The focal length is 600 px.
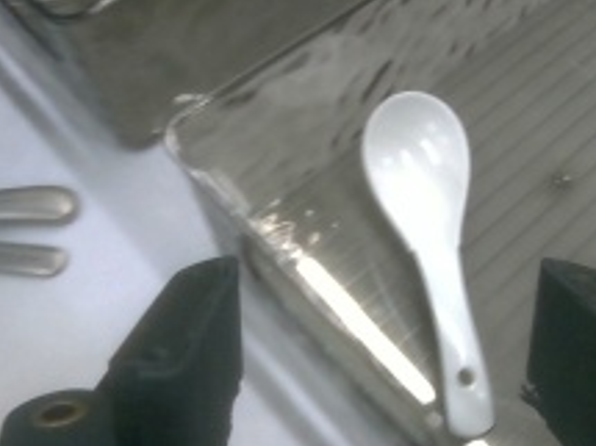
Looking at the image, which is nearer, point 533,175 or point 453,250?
point 453,250

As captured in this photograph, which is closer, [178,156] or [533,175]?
[178,156]

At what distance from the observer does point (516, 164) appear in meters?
0.257

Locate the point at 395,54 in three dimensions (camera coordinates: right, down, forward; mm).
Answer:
(39, -67, 242)

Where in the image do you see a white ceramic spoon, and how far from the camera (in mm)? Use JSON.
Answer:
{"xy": [425, 192], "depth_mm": 235}

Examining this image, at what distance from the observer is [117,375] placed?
0.070m

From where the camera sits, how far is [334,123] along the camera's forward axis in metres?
0.247

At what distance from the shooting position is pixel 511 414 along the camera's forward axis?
0.673 feet

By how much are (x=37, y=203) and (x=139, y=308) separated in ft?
0.223

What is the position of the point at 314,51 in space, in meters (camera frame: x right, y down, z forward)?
(0.006, -0.057, 0.205)

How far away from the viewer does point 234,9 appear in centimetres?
25.6

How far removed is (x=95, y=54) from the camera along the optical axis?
22.6cm

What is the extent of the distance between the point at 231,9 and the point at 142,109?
5.6cm

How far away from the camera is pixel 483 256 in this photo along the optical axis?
0.775ft

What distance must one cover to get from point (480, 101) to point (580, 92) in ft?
0.154

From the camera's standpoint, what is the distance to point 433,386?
21.2cm

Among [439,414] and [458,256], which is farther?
[458,256]

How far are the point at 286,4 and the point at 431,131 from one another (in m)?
0.090
